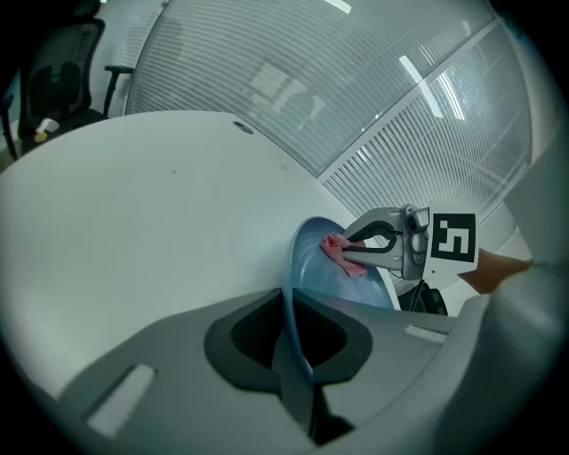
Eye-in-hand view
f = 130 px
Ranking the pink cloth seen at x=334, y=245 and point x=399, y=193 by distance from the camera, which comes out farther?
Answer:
point x=399, y=193
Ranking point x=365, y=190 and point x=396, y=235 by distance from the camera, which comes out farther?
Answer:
point x=365, y=190
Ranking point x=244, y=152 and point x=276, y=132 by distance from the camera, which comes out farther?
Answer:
point x=276, y=132
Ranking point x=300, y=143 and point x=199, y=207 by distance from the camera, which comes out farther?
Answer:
point x=300, y=143
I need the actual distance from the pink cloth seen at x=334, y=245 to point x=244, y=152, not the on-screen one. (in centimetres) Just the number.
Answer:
23.6
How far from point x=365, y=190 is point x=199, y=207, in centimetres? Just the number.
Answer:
59.3
